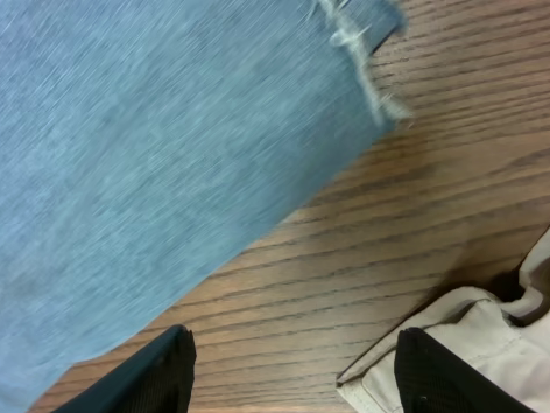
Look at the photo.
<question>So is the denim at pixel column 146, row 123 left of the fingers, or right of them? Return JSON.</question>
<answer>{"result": "left"}</answer>
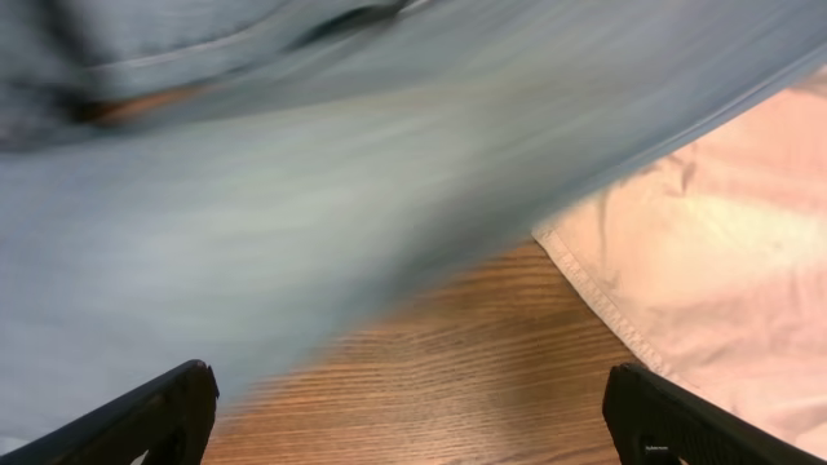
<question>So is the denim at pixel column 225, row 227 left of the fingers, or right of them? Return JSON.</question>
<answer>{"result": "left"}</answer>
